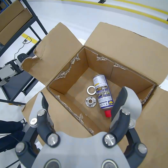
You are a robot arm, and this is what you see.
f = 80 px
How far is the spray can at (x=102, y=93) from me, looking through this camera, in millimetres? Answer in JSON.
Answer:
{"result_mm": 338}
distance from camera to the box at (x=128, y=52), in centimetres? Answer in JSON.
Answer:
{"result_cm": 26}
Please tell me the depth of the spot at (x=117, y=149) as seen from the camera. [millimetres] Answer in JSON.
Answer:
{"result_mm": 54}
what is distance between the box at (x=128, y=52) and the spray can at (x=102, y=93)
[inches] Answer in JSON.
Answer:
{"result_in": 7}
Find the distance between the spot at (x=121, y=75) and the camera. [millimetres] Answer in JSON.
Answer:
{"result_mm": 300}
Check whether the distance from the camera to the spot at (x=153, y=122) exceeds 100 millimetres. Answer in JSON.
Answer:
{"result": true}
